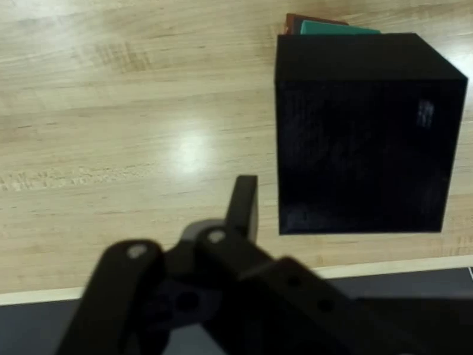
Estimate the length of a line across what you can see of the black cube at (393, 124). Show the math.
True span ≈ 6.2 cm
Opposite edges: (276, 124), (460, 124)
Span in pixels = 460 - 276 = 184 px
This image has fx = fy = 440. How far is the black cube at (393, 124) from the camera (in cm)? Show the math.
Distance from the camera = focal length · true span / span in pixels = 440 · 6.2 / 184 = 14.8 cm
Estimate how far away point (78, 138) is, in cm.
39.7
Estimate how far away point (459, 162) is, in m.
0.400
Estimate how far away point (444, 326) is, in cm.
8.6
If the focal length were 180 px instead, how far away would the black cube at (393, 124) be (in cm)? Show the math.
Distance from the camera = focal length · true span / span in pixels = 180 · 6.2 / 184 = 6.1 cm
